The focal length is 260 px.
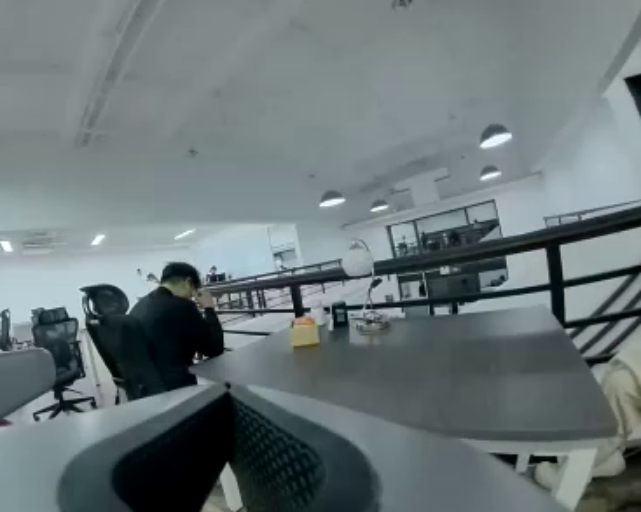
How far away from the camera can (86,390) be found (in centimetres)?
186.2

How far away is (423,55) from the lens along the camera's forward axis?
323.4 cm

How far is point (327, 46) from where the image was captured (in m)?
2.893

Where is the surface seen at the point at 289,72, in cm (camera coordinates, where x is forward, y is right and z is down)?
(317.2, -28.4, -245.2)

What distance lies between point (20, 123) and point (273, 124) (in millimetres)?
3786

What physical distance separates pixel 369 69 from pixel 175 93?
8.758ft

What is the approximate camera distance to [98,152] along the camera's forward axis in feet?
9.241

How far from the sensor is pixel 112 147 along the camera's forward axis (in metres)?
2.973

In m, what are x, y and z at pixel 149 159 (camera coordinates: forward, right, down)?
(3.411, -2.582, -1.568)

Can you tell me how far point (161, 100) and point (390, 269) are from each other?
11.411ft

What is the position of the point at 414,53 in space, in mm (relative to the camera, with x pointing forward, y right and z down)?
(3206, 1436, -2679)

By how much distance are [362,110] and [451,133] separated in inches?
84.39

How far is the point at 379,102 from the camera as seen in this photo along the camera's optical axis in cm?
416.6

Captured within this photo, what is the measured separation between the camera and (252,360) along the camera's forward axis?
0.969 m

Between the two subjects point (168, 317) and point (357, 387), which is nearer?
point (357, 387)

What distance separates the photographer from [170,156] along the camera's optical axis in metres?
3.671

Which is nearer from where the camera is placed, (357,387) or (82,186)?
(357,387)

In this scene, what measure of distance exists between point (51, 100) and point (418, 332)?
13.080 feet

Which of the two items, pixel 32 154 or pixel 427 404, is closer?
pixel 427 404

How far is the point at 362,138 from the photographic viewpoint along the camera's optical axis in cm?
510.4

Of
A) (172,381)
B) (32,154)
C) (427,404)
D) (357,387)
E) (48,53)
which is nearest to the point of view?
(427,404)

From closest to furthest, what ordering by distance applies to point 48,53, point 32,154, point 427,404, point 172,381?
point 427,404 → point 172,381 → point 48,53 → point 32,154

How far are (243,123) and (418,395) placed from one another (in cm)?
434.5
